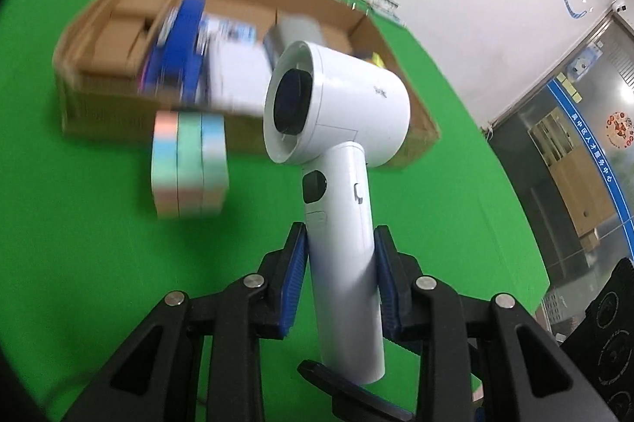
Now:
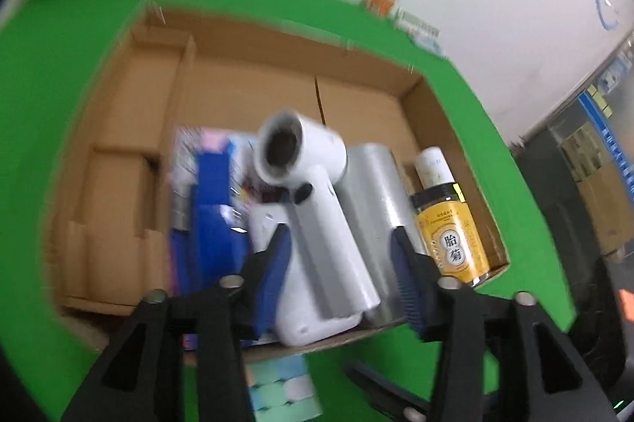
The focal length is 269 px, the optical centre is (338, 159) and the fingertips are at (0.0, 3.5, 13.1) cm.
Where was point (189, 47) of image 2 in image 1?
out of view
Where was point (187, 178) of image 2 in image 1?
[169, 27]
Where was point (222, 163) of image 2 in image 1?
[195, 17]
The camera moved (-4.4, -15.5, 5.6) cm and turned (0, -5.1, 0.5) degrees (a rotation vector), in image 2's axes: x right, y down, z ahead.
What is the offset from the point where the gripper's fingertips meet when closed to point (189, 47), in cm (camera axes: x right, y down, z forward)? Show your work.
Match in image 1: out of view, so can't triangulate
Estimated depth ≈ 23.5 cm
Right of the camera ≈ -15.9 cm
Down from the camera ≈ -11.9 cm
From the fingertips = (right, down, depth) - fingertips = (-15.9, -11.9, 23.5) - (0.0, 3.5, 13.1) = (-15.9, -15.4, 10.4) cm
If I closed now, would that point be between the fingertips? no
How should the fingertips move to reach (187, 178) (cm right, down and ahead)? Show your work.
Match in image 1: (169, 27)
Lens distortion: too large to triangulate
Estimated depth ≈ 18.1 cm
Right of the camera ≈ -11.6 cm
Down from the camera ≈ 1.5 cm
From the fingertips = (right, down, depth) - fingertips = (-11.6, 1.5, 18.1) - (0.0, 3.5, 13.1) = (-11.6, -2.0, 5.0) cm
If I closed now, would that point be between the fingertips? no
